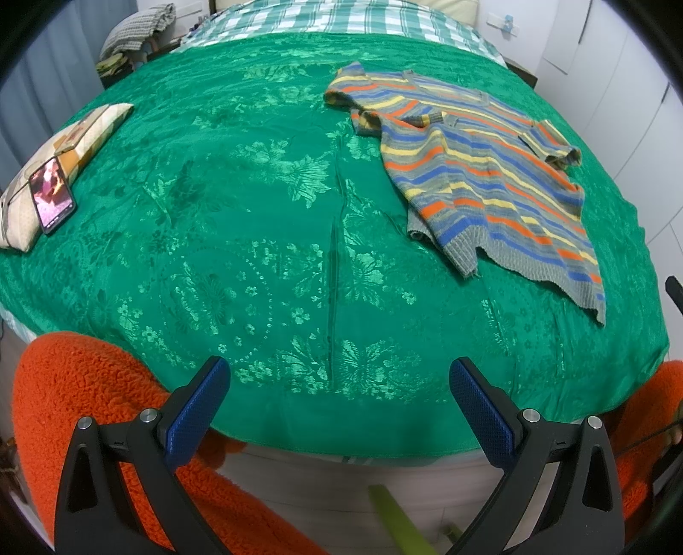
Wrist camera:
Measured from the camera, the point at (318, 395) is 16.8 centimetres away.
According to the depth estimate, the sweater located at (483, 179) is 25.4 centimetres from the camera.
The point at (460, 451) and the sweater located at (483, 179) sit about 27.7 centimetres from each other.
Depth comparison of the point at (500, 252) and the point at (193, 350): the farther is the point at (500, 252).
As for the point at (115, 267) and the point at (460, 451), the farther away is the point at (115, 267).
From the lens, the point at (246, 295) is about 18.8 centimetres away.
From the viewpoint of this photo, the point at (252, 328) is 17.9 centimetres away.
